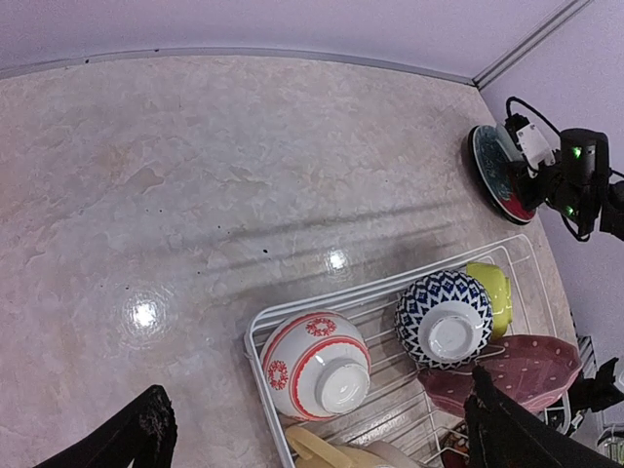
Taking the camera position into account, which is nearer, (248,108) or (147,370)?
(147,370)

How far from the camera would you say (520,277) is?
1.880 feet

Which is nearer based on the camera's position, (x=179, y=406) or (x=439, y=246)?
(x=179, y=406)

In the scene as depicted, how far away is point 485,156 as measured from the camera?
58.8cm

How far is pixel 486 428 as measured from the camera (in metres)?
0.079

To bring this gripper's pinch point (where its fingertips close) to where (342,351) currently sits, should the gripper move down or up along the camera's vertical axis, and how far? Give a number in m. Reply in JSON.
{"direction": "down", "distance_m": 0.048}

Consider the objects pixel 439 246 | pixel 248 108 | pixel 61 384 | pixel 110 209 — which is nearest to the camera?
pixel 61 384

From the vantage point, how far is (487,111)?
73.8 cm

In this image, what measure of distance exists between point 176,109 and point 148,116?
0.037 m

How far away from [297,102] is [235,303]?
296 millimetres

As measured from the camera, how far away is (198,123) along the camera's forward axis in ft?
1.287

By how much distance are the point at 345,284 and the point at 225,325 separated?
0.150 metres

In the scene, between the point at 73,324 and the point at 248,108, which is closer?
the point at 73,324

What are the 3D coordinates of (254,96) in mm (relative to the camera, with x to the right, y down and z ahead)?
(-79, -190, 443)

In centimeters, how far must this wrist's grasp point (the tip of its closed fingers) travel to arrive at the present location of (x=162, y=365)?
25.5

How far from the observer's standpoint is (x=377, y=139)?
51.4 centimetres

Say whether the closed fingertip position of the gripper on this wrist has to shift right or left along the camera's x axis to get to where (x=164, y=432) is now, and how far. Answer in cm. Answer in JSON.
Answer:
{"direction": "left", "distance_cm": 4.7}

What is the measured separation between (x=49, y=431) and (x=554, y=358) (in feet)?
1.771

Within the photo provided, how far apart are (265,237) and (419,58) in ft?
1.830

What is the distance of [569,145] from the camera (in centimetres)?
34.0

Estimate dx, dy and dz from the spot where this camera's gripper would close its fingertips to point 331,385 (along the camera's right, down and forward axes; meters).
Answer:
(0.014, 0.071, 0.167)

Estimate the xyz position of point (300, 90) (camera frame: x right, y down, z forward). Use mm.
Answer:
(-18, -215, 483)

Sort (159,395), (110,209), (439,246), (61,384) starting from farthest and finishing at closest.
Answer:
(439,246), (110,209), (61,384), (159,395)

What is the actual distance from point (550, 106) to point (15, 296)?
1030mm

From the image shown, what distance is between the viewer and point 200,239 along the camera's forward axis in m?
0.349

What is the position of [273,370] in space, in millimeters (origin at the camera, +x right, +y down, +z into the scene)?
(-33, 115, 274)

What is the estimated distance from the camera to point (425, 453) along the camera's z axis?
371 mm
